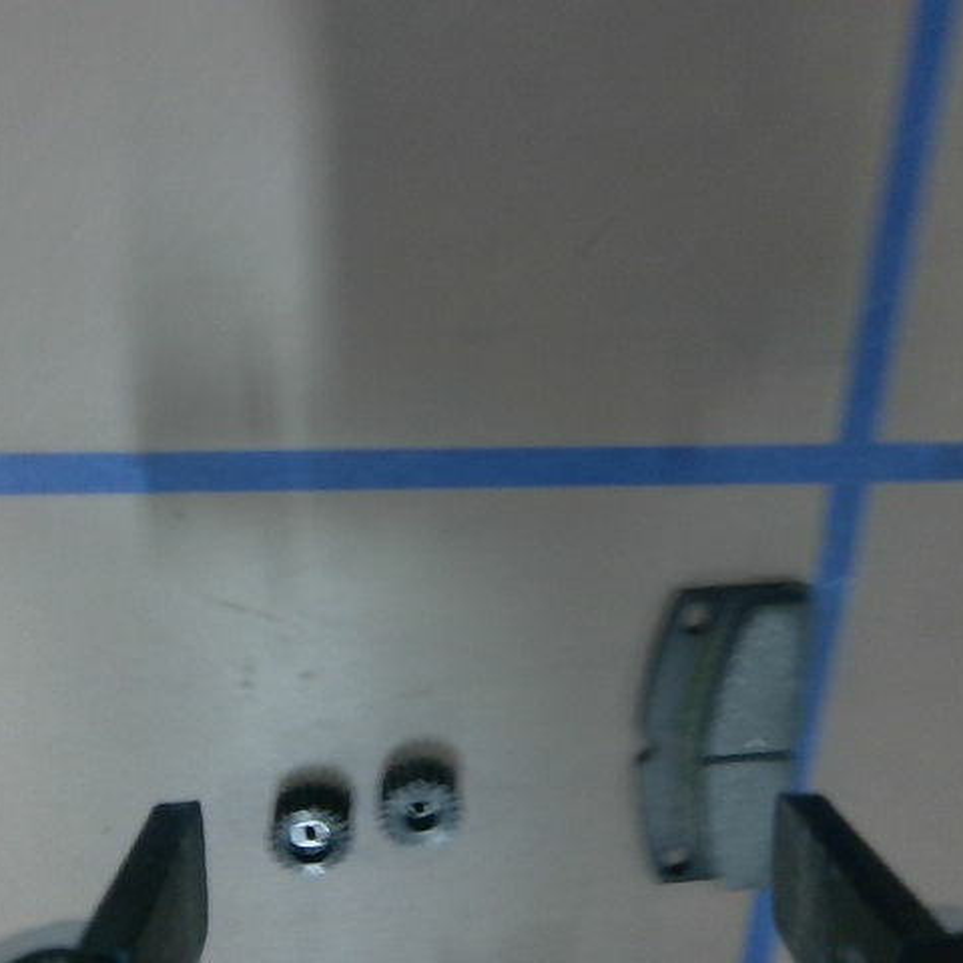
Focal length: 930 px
| true width of the gear at (420, 811) (cm) | 2.0 |
